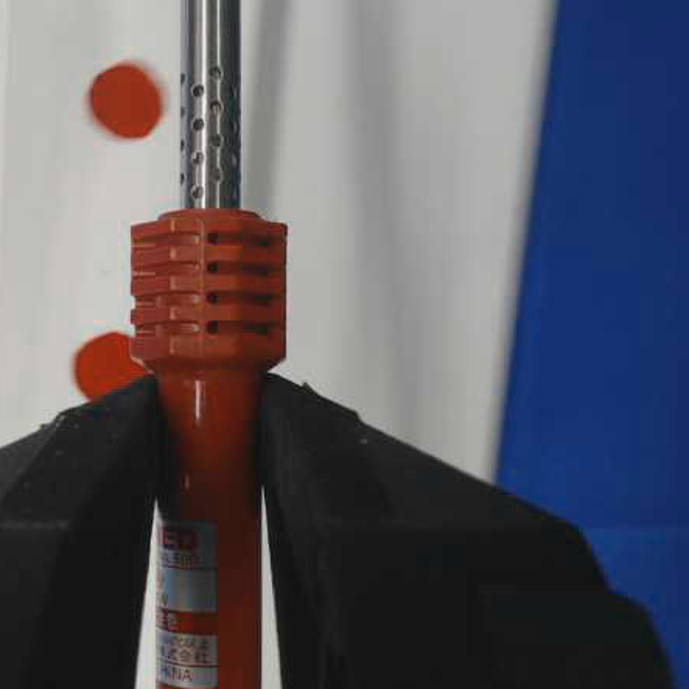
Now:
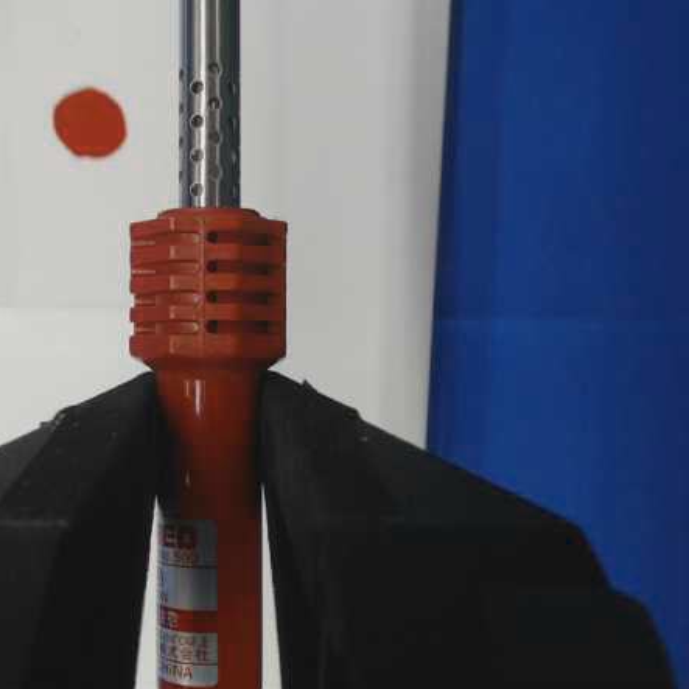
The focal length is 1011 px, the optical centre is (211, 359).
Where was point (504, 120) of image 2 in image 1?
[575, 323]
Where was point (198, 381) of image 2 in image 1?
moved
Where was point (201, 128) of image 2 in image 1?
moved
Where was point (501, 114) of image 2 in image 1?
[571, 317]
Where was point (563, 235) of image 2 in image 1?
[635, 443]
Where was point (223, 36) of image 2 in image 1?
moved
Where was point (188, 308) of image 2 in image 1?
moved
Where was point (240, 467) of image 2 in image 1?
moved
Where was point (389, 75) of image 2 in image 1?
[449, 285]
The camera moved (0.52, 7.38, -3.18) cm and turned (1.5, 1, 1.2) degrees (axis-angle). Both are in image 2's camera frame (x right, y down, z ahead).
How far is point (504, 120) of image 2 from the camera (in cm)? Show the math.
In image 1: (575, 323)
Lens distortion: small
Without the rotation = (575, 323) rotated by (-1.5, -1, -1.2) degrees = (554, 342)
Parallax in y = 342 − 120 = 222 px
Pixels from centre = 342 − 359 = -17 px
Depth = (focal length × move down − pixels from centre × move ahead) / parallax = (1011 × 7.38 − (-17) × (-3.18)) / 222 = (7461.18 − 54.06) / 222 = 7407.12 / 222 = 33.4 cm
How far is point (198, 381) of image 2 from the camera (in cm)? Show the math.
In image 1: it moved, so can't triangulate
Depth ≈ 15.0 cm
